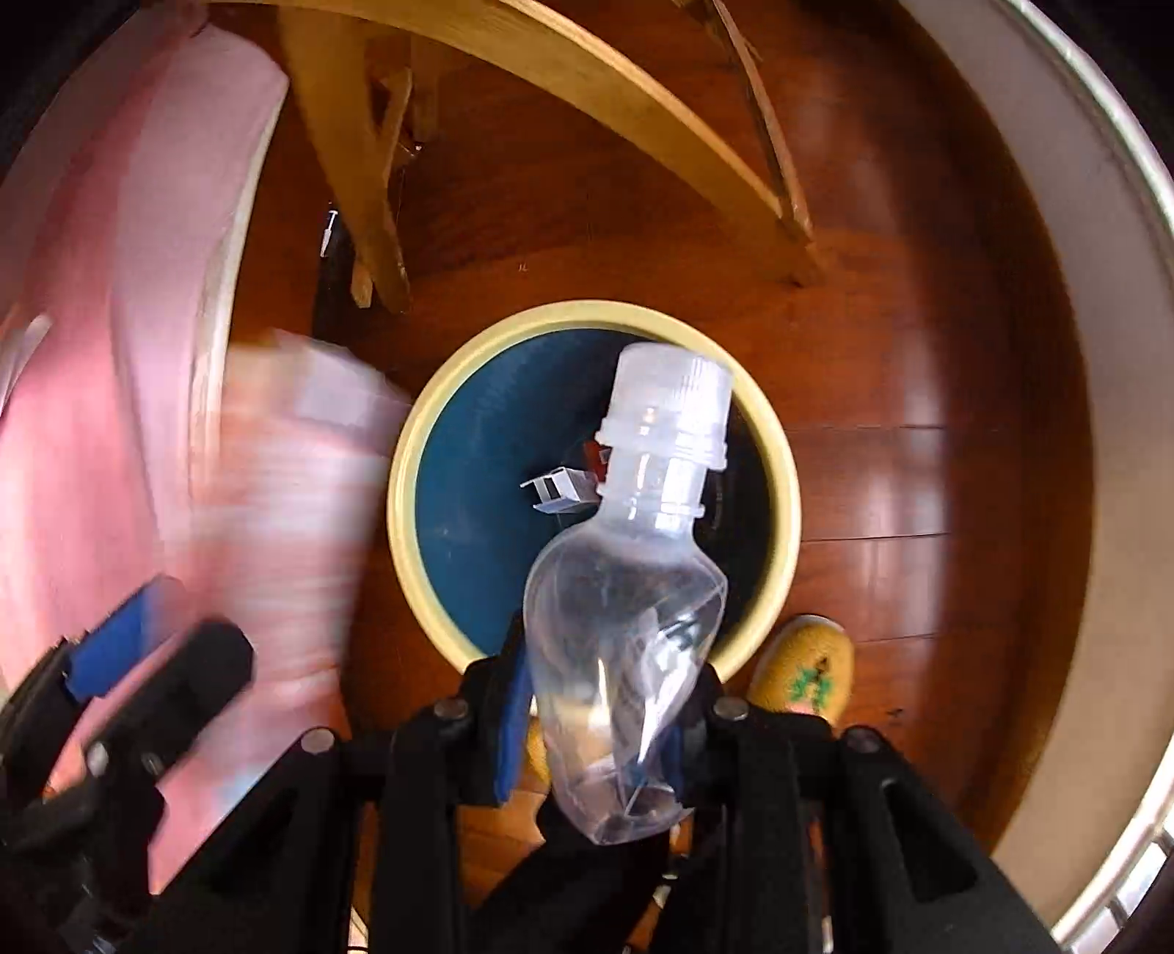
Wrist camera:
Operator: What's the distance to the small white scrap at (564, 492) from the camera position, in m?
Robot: 0.380 m
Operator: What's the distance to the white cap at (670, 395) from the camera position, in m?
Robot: 0.100 m
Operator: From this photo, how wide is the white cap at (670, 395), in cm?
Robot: 2.9 cm
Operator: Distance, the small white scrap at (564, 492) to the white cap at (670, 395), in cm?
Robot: 28.3 cm
